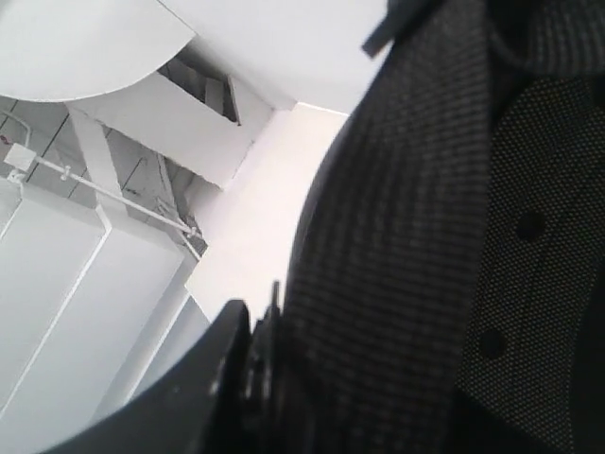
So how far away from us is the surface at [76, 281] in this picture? 1403 mm.
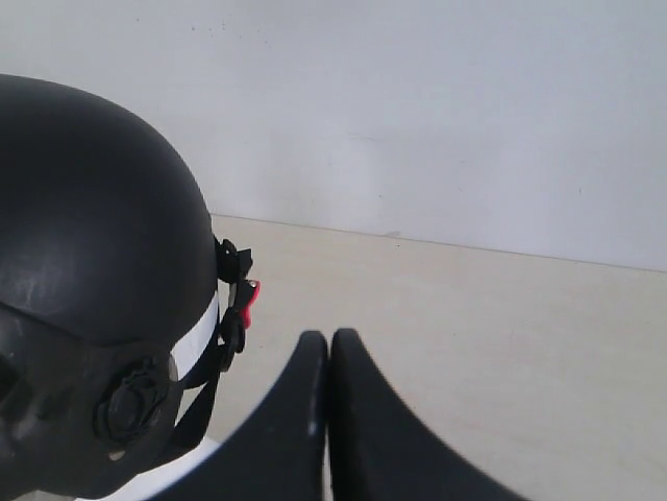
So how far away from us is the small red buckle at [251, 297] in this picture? 304 mm.
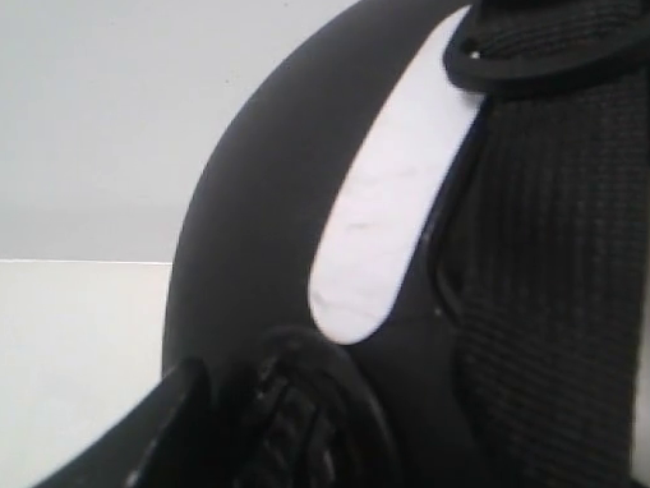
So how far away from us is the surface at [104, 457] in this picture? 83 mm.
